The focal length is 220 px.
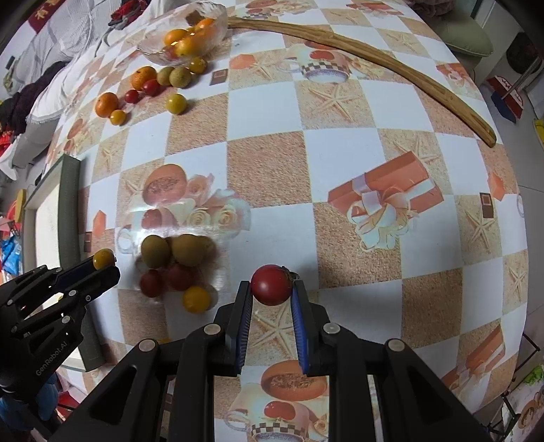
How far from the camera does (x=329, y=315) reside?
14.5cm

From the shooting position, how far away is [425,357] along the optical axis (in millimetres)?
123

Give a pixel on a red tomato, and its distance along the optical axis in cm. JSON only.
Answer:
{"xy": [271, 284], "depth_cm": 10.2}

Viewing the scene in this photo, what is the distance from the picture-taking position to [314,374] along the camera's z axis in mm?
58

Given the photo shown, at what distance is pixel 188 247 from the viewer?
151 mm

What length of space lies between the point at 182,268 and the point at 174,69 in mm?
218

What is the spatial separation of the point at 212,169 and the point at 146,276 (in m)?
0.107

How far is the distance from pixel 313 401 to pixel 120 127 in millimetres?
369

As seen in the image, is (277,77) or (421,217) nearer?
(421,217)

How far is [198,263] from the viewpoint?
158 mm

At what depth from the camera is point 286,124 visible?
176mm

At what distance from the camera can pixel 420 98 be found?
0.162 metres

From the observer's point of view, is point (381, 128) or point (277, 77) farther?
point (277, 77)

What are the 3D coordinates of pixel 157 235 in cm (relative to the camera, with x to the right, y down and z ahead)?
(-9.6, 1.1, 16.3)

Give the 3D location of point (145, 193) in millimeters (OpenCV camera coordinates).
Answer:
(-124, -28, 187)

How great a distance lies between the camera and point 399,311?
0.449 feet

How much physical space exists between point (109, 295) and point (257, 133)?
22.6 centimetres

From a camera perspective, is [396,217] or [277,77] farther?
[277,77]
